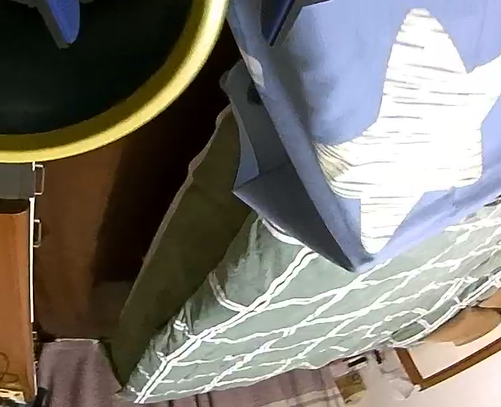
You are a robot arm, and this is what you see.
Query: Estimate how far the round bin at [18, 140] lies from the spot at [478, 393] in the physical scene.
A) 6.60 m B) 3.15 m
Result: B)
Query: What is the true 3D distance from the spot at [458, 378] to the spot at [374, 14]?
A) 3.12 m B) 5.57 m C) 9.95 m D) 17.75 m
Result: A)
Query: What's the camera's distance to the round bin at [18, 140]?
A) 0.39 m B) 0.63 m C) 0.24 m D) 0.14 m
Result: C)
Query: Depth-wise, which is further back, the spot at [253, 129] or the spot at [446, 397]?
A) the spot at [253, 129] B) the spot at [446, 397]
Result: B)
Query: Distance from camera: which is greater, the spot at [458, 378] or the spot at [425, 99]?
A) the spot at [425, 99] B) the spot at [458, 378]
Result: B)
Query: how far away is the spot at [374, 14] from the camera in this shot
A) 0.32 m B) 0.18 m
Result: B)
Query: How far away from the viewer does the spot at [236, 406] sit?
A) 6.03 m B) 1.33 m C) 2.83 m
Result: C)
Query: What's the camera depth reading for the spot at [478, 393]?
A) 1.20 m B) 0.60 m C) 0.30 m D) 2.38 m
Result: D)
